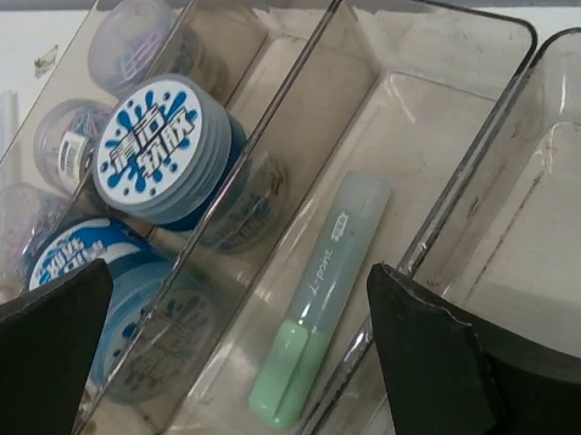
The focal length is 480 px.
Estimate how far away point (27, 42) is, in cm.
42.8
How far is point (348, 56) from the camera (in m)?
0.21
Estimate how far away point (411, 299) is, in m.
0.11
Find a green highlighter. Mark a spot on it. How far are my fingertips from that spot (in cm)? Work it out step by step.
Where the fingertips would meet: at (238, 275), depth ≈ 14.9 cm
Green highlighter: at (289, 371), depth ≈ 20.5 cm
Ahead = object depth - fingertip depth = 20.5 - 14.9 = 5.6 cm
Right of the fingertips ≈ 2.0 cm
Down from the fingertips ≈ 4.7 cm
Total distance = √(ahead² + right² + down²) = √(5.6² + 2.0² + 4.7²) = 7.6 cm
